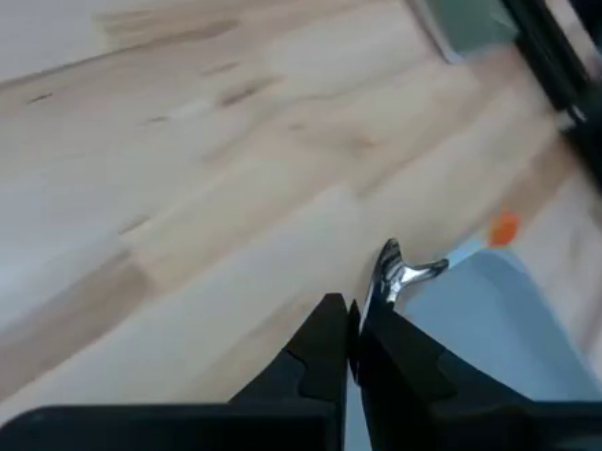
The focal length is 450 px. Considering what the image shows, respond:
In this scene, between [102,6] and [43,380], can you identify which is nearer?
[43,380]

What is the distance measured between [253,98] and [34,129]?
0.13 m

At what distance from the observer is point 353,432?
0.26 metres

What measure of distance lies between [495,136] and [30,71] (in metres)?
0.38

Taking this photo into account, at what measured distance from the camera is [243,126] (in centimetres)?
28.4

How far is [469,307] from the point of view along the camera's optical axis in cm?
33.4

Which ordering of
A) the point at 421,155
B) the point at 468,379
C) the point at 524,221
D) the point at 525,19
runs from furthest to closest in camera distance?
the point at 525,19 → the point at 524,221 → the point at 421,155 → the point at 468,379

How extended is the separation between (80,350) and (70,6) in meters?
0.19

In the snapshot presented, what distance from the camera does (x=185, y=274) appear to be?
0.784 ft

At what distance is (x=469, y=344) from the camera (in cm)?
32.3

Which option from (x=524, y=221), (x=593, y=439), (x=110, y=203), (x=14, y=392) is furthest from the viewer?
(x=524, y=221)

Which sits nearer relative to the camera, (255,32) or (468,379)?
(468,379)

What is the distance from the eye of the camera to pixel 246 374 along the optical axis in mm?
239

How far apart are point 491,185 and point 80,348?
13.66 inches

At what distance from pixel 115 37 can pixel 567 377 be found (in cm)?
41.8

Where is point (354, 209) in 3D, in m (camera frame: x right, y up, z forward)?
(0.037, 0.011, 0.310)

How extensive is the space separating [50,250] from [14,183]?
36mm

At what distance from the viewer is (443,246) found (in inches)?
13.51

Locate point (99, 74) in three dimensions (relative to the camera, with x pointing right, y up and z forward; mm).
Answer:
(-111, 83, 247)

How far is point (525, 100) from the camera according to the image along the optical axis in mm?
469

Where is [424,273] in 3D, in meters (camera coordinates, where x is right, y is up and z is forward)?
(0.086, -0.034, 0.308)

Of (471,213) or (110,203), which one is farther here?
(471,213)

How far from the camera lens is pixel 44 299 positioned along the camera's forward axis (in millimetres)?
204
